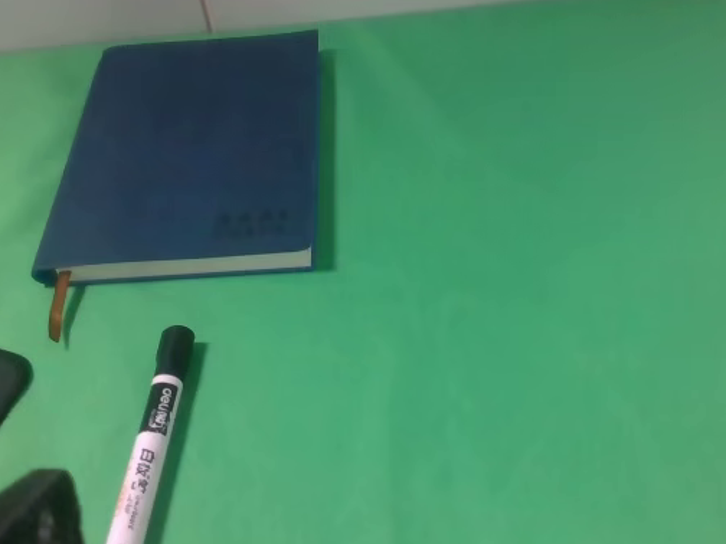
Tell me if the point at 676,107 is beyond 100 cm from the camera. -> nope
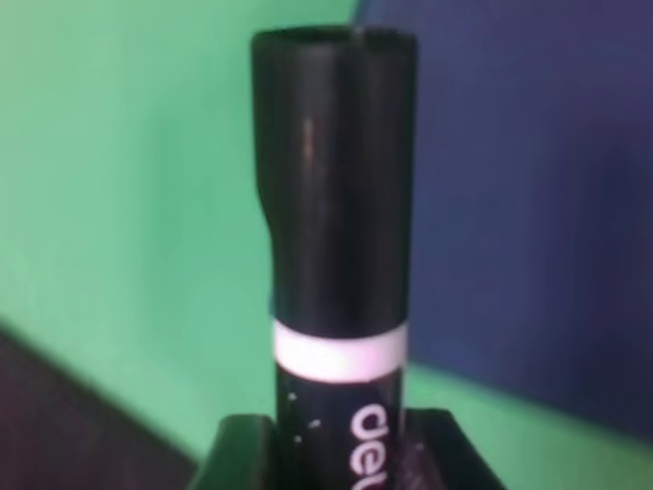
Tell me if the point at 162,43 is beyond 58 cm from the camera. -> nope
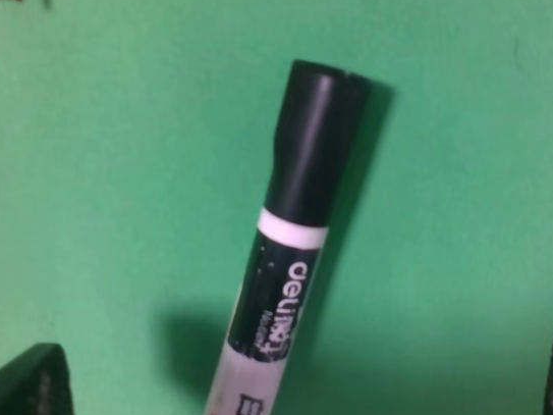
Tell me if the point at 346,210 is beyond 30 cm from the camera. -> nope
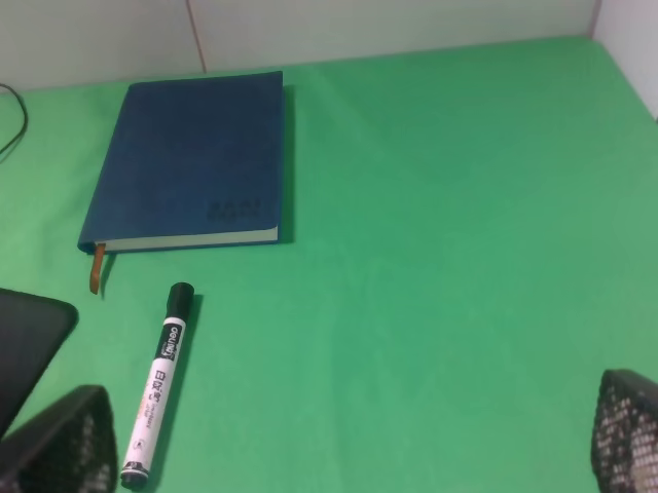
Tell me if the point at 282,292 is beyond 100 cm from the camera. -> nope
